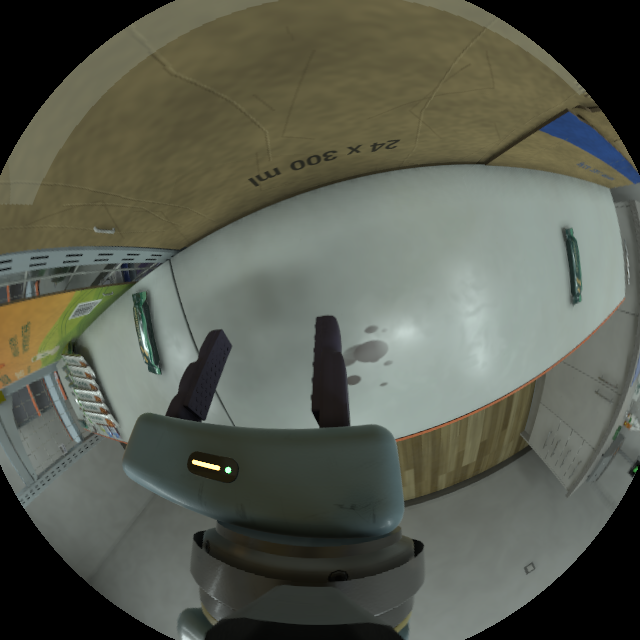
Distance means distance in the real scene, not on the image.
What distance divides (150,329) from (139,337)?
0.076ft

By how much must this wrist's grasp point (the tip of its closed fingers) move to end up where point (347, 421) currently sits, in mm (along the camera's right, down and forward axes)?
(11, 30, -53)

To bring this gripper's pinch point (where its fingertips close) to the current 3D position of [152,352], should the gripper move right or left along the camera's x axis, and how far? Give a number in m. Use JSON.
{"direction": "left", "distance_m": 0.207}

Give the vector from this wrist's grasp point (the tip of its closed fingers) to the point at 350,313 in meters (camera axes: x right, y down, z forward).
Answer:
(0.028, -0.010, 0.064)

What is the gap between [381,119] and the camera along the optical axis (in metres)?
0.079

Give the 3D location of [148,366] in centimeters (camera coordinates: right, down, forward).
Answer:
(-23.4, 6.3, 21.8)

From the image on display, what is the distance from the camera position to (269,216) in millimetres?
172

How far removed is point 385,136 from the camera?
0.321ft

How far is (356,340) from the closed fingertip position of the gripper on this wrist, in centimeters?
7.8

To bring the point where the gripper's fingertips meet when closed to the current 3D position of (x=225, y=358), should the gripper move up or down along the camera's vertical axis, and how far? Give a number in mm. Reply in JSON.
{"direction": "down", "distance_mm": 19}

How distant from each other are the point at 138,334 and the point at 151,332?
0.075ft

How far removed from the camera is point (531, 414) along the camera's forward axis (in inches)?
42.76

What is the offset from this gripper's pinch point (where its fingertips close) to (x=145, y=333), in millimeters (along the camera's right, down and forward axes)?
(-213, 12, 79)

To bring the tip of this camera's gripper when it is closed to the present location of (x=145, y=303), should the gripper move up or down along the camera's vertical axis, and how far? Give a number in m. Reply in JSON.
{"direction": "up", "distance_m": 0.024}

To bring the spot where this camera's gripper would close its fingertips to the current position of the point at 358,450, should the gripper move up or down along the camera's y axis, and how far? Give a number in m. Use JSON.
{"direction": "down", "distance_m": 0.029}

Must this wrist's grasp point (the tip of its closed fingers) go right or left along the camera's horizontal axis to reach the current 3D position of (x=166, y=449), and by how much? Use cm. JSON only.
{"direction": "left", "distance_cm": 5.1}

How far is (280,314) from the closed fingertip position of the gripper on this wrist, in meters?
0.079

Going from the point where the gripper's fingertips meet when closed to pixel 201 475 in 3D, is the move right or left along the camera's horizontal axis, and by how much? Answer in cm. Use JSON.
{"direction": "left", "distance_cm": 3.3}

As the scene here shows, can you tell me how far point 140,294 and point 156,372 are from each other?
102 millimetres

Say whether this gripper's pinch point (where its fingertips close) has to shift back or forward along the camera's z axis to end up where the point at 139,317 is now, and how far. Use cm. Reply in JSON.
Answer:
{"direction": "forward", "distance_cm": 7.6}
